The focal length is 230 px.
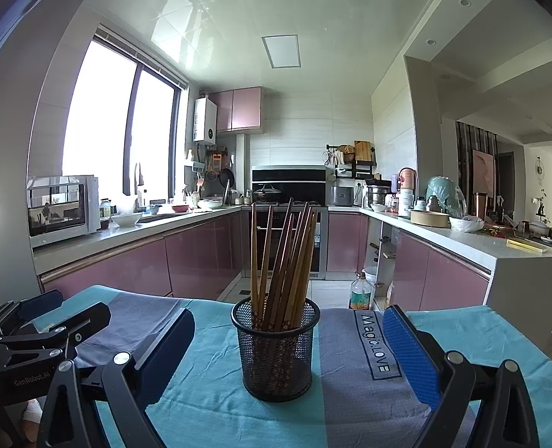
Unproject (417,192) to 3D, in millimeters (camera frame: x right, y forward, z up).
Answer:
(1056, 1517, 263)

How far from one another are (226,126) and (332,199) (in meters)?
1.514

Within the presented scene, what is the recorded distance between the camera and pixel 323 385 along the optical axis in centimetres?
21.1

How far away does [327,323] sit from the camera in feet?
1.109

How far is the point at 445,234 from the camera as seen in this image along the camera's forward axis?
71.5cm

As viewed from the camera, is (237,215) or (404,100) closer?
(404,100)

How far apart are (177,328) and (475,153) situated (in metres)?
3.778

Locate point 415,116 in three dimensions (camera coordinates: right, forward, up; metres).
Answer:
(1.055, 1.432, 0.866)

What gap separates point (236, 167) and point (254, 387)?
2.834m

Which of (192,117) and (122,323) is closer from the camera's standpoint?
(122,323)

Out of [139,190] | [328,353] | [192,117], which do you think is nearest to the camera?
[328,353]

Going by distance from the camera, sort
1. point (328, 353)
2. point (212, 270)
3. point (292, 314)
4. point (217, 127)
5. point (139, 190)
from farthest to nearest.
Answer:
point (217, 127) > point (212, 270) > point (139, 190) > point (328, 353) > point (292, 314)

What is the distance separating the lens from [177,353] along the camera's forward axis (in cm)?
8.0

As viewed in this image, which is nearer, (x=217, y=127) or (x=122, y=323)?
(x=122, y=323)

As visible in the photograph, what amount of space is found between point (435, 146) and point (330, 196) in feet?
4.137

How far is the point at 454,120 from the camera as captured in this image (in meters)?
2.304

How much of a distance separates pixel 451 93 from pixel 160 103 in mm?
3187

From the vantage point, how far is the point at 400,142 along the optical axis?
1.773 meters

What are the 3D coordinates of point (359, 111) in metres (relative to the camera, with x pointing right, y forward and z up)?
(1.027, 2.570, 1.449)

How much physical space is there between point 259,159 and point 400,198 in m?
1.806

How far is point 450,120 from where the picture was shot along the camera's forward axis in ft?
7.586

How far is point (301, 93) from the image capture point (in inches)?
103.71

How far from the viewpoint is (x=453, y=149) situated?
93.30 inches
